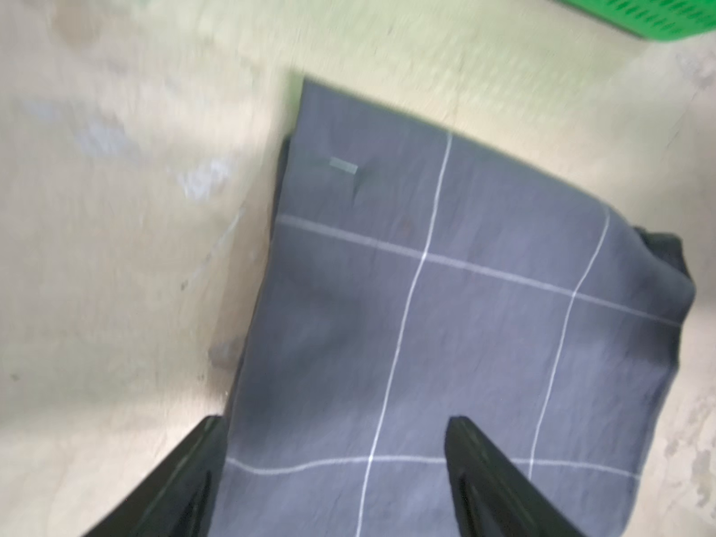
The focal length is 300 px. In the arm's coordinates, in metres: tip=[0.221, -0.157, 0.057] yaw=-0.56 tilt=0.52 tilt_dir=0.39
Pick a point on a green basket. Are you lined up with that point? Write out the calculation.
Green basket: pixel (658, 19)
Where the gripper would land: (319, 390)
Gap right in the image: about 0.184 m
Gap up in the image: about 0.166 m
Image right, in the arm's axes = (cos(yaw), sin(yaw)) = (cos(-0.56), sin(-0.56)) = (0.847, -0.531)
Image up, in the arm's axes = (-sin(yaw), cos(yaw)) = (0.531, 0.847)
Move = gap right * image right + gap up * image up = 0.184 * (0.847, -0.531) + 0.166 * (0.531, 0.847) = (0.244, 0.043) m
Target = tip + move = (0.221, -0.157) + (0.244, 0.043) = (0.465, -0.114) m
Length of the move = sqrt(0.244^2 + 0.043^2) = 0.248 m
Lined up (within 0.02 m)? 0.248 >= 0.02, so no
